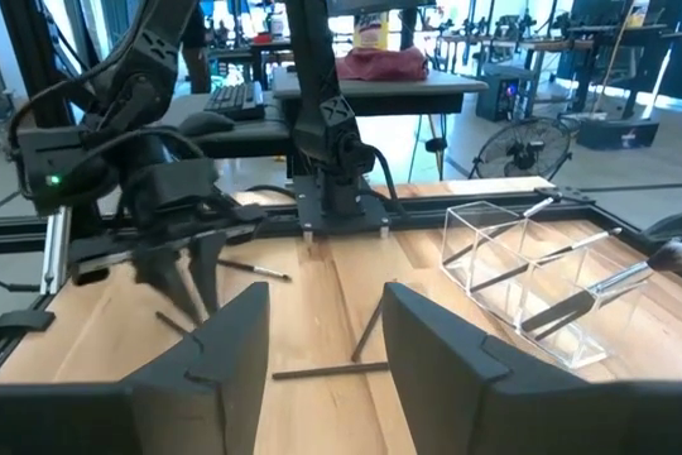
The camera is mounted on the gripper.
Input: how much to nudge the hand left or right for the makeup brush near (675,258)
Output: 27.0 cm to the right
Input: How much further along its pointing direction must the tool tip go to reach the level of the makeup brush near (675,258)?
Output: 17.4 cm
